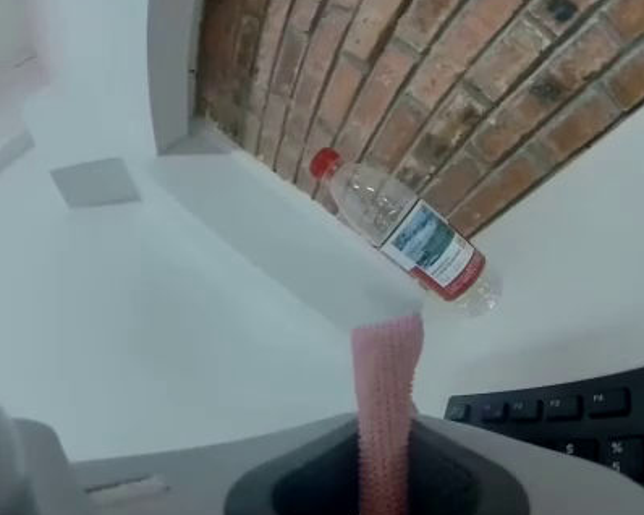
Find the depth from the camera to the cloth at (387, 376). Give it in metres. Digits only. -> 0.078
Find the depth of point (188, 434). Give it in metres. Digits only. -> 0.383
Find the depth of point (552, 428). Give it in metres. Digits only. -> 0.055
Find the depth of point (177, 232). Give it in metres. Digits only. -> 0.507
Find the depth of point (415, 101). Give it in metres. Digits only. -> 0.315
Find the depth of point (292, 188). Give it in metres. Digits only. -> 0.583
